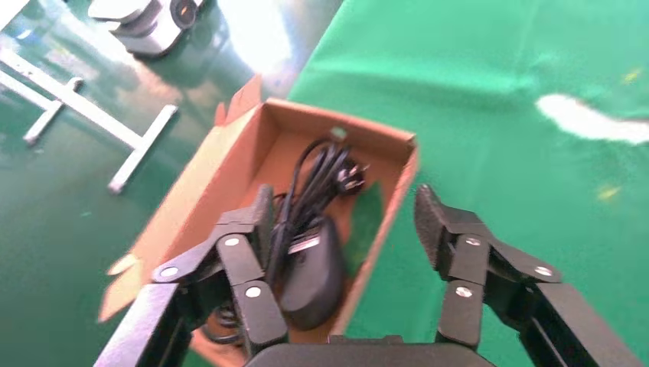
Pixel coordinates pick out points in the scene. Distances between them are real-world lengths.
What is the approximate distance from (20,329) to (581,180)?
2.085 ft

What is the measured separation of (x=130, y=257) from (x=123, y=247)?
0.86 inches

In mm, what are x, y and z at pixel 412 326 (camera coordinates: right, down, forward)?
(74, 119, 284)

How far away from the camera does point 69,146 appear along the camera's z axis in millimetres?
528

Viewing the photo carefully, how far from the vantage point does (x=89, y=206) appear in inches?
18.08

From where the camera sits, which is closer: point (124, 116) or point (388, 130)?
point (388, 130)

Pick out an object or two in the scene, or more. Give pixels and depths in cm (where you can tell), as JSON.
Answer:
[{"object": "black mouse", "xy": [310, 269], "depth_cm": 29.5}, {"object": "looped power cord", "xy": [318, 177]}]

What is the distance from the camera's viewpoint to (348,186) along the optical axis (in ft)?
1.09

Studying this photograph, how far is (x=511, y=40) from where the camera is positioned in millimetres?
364

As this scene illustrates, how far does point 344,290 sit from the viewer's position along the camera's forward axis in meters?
0.30

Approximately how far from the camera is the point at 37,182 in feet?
1.68

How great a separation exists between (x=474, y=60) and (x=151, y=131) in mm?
442

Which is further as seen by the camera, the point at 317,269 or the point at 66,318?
the point at 66,318

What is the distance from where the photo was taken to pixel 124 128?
50.8cm

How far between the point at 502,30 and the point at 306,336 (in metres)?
0.39

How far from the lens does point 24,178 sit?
1.724 ft

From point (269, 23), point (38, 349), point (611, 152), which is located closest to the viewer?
point (611, 152)

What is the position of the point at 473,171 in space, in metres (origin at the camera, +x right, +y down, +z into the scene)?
(0.143, -0.015, 0.320)
